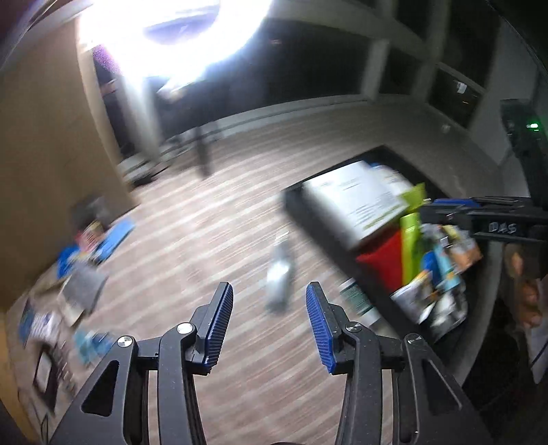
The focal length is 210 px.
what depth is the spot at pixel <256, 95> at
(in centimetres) 50.2 centimetres from the camera.
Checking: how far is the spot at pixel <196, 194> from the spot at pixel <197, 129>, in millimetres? Close to 122 millimetres.
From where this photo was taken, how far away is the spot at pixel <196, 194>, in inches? 14.1 inches.
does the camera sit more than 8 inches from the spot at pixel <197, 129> Yes.
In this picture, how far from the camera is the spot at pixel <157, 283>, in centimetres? Somewhere near 26.1 centimetres.
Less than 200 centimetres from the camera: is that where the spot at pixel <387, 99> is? Yes.
